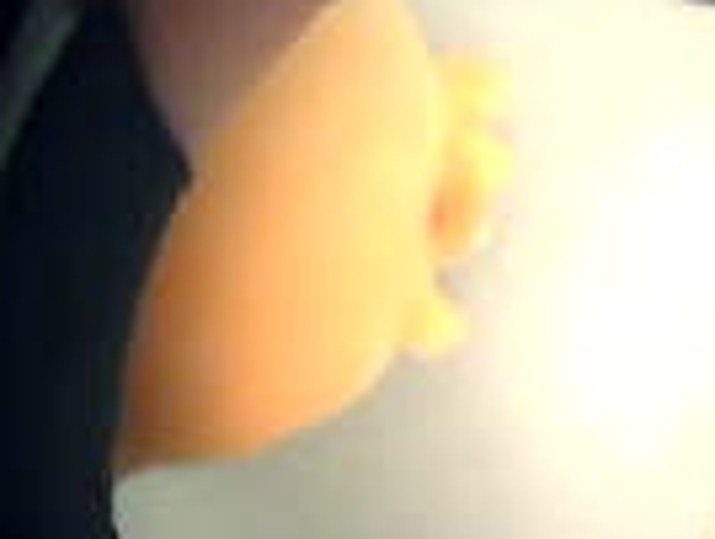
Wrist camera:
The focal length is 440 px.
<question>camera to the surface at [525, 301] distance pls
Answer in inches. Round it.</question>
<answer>6</answer>
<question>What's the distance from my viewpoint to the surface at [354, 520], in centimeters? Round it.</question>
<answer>20</answer>
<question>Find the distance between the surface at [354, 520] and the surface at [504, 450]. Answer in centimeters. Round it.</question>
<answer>8</answer>
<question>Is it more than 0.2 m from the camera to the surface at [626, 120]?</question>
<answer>no</answer>
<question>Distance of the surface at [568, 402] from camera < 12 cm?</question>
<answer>no</answer>
